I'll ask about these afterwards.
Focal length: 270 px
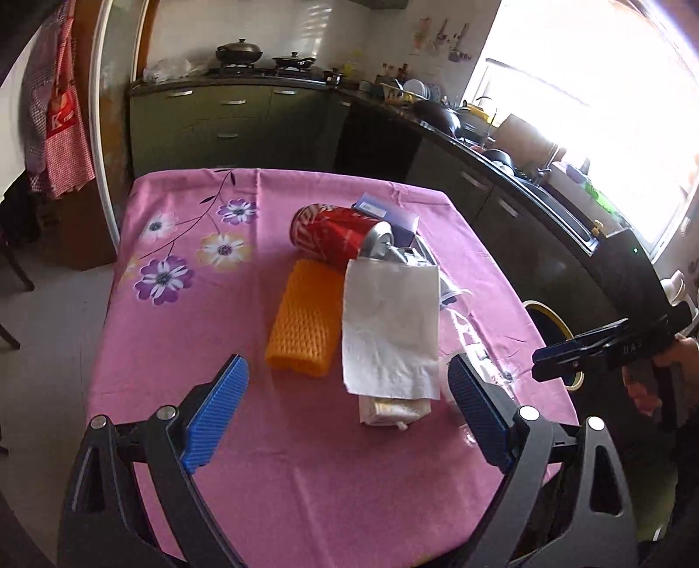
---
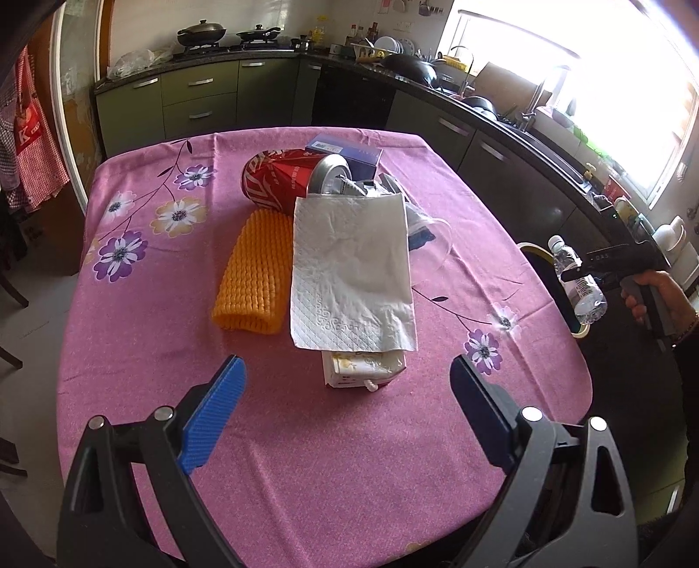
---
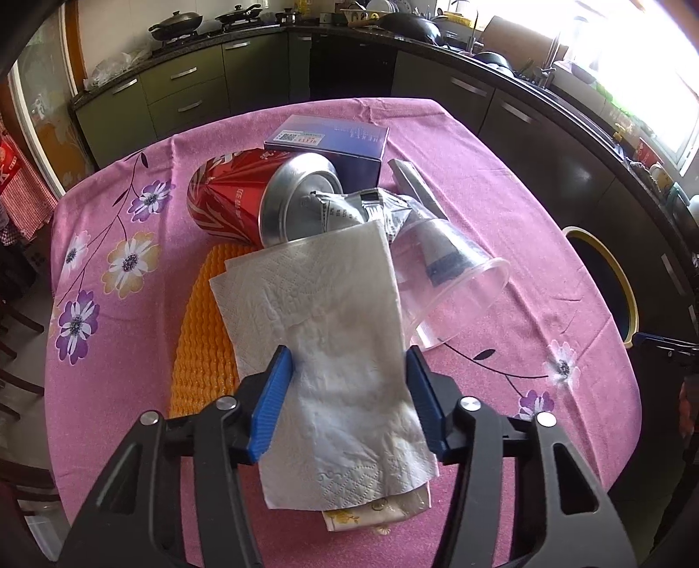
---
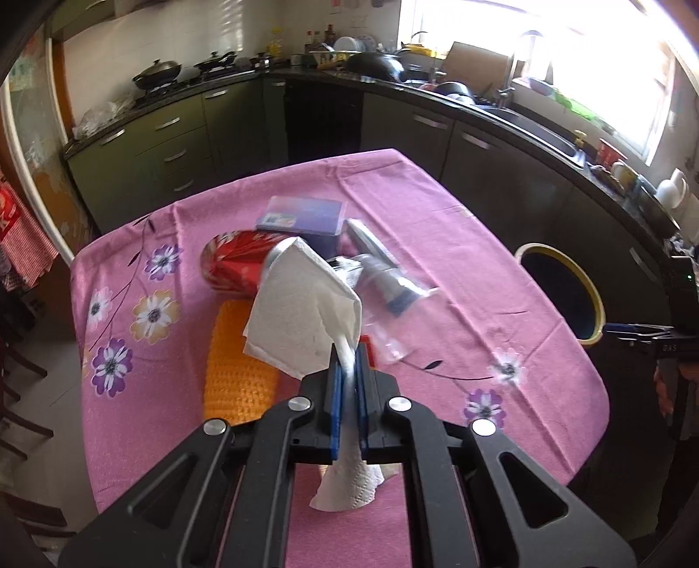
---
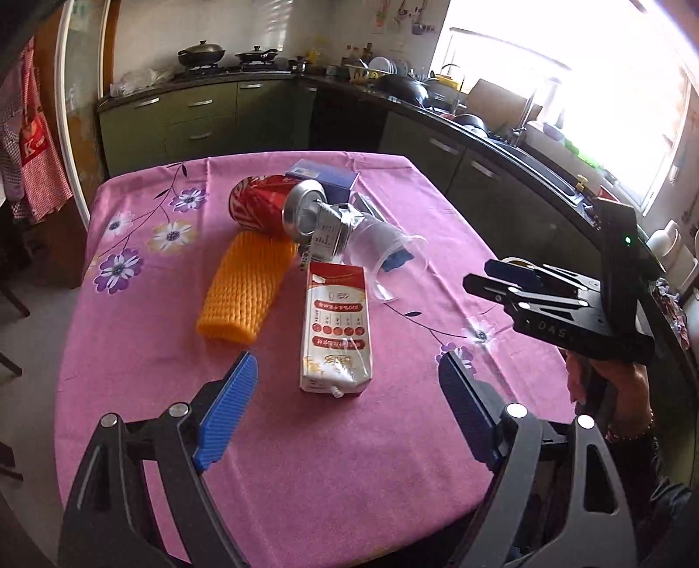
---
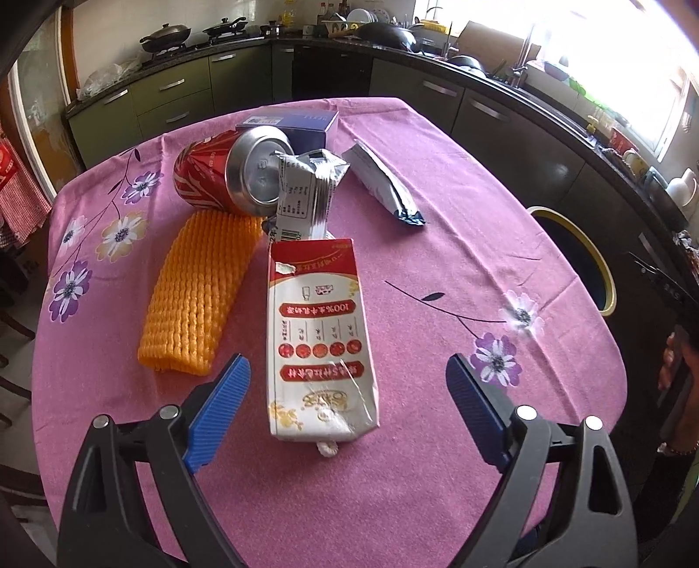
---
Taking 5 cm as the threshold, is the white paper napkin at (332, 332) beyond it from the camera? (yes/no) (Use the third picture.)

Yes.

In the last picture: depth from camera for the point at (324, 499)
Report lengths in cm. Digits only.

11.5

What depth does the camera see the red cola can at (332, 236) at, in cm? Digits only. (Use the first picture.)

27.5

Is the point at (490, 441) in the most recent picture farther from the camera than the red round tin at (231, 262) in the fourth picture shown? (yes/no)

No.

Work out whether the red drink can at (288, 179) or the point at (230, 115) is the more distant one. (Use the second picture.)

point at (230, 115)

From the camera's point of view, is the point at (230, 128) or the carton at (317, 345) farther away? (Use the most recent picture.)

point at (230, 128)

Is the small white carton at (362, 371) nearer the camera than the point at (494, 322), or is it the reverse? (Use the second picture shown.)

small white carton at (362, 371)

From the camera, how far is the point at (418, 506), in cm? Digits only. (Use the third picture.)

9.3

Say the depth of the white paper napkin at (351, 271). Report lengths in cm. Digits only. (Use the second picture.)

20.5

